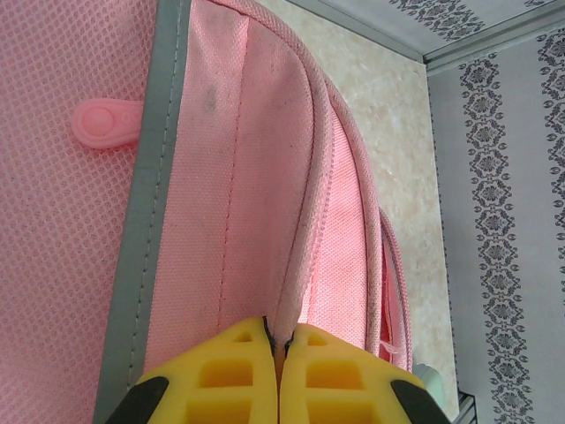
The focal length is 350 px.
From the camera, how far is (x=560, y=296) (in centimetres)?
62.2

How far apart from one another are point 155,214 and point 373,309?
7.8cm

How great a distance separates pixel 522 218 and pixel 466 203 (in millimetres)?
103

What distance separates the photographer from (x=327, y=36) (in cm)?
48.3

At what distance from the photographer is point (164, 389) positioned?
6.1 cm

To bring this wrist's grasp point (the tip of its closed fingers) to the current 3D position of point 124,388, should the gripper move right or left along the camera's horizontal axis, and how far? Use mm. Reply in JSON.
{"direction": "left", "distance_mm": 41}

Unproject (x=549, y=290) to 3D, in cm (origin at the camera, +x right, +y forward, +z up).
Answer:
(50.2, 63.2, -13.8)

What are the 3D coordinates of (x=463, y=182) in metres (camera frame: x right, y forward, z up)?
(0.393, 0.727, 0.069)

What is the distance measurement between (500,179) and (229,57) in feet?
2.37

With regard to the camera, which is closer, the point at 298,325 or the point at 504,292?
the point at 298,325

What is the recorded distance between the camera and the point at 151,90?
0.357ft

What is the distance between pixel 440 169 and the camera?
76.0 centimetres

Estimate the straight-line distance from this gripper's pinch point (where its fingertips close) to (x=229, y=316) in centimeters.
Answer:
1.8

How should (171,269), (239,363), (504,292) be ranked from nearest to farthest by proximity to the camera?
(239,363)
(171,269)
(504,292)

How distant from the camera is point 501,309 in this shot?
690 mm

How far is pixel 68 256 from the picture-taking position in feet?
0.35

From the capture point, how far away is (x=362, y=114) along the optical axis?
0.53 m

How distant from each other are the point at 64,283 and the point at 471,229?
77.7cm

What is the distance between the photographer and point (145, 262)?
0.331 feet

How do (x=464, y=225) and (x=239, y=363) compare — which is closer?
(x=239, y=363)

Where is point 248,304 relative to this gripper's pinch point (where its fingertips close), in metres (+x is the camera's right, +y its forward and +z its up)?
(-0.009, 0.009, 0.008)

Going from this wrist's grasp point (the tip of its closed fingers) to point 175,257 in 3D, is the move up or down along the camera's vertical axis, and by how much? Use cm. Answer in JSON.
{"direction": "up", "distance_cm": 2.2}

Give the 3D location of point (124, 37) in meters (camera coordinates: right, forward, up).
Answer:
(-0.051, 0.116, 0.060)

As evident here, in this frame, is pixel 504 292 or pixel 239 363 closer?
pixel 239 363

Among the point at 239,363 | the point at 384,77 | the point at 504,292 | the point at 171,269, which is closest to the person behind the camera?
the point at 239,363

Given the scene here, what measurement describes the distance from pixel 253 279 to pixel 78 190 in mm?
64

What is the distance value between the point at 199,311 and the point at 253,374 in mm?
39
